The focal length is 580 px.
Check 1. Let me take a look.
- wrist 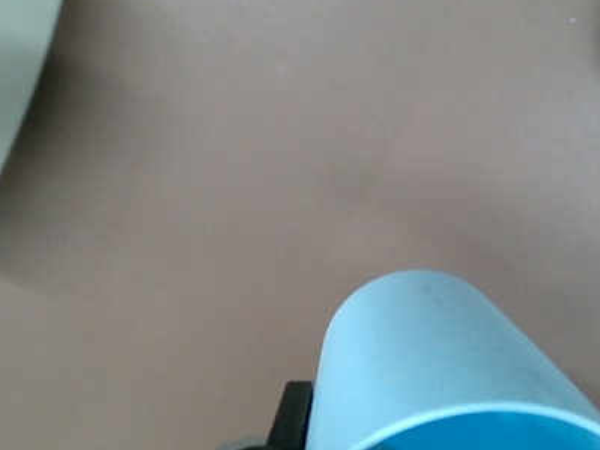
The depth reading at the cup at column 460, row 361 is 11.8 centimetres.
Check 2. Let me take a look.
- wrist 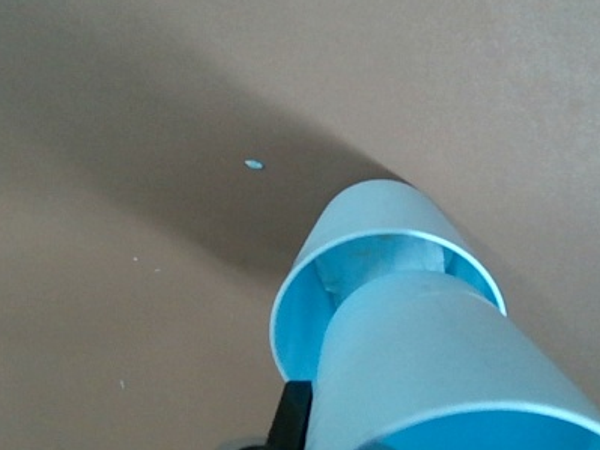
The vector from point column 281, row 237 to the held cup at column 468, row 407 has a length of 16.9 centimetres.
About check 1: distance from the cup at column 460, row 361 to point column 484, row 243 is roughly 38.4 centimetres
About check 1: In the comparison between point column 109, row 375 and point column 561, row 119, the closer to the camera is point column 561, row 119.
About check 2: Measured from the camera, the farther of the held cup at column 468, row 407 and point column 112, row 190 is point column 112, row 190.
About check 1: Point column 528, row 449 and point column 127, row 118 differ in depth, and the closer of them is point column 528, row 449.
